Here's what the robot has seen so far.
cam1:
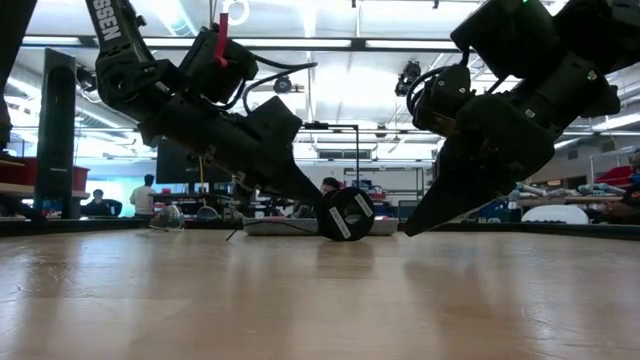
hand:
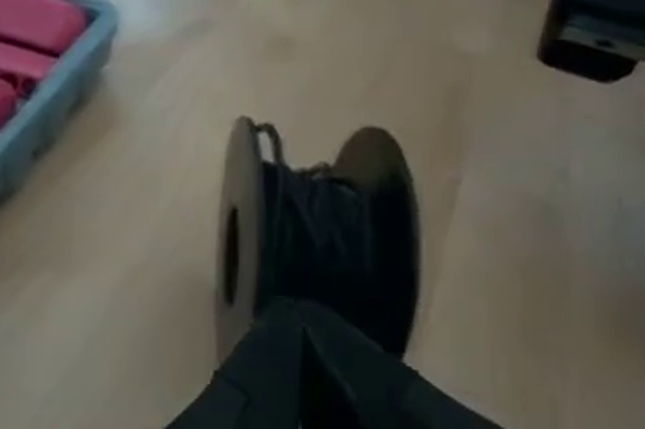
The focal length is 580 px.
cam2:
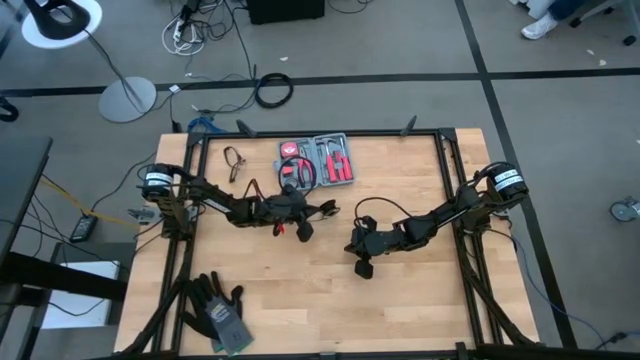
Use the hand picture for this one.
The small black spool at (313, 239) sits two centimetres from the gripper's fingertips.
